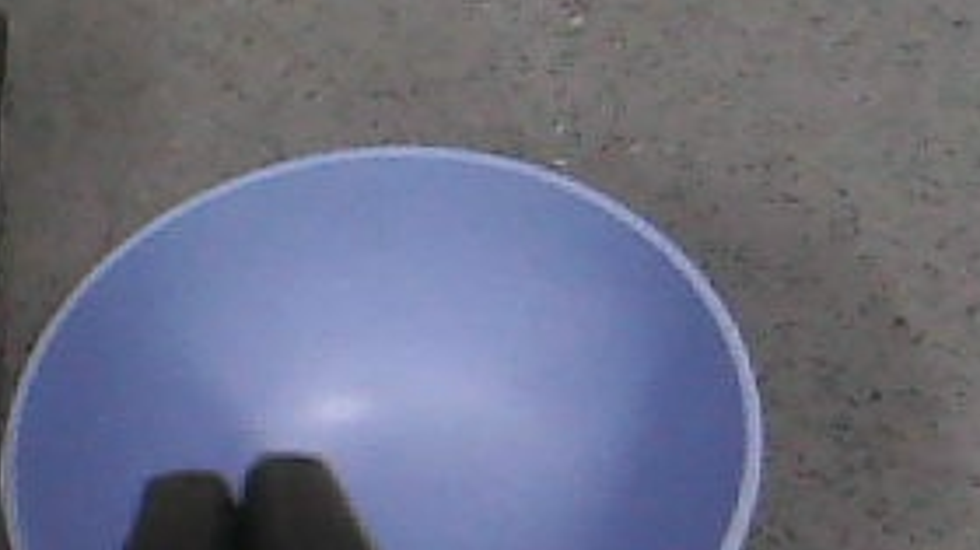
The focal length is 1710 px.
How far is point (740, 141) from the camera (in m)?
0.477
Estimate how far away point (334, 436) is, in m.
0.416
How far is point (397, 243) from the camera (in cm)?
40.8
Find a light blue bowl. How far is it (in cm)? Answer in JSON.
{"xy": [523, 387], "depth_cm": 39.9}
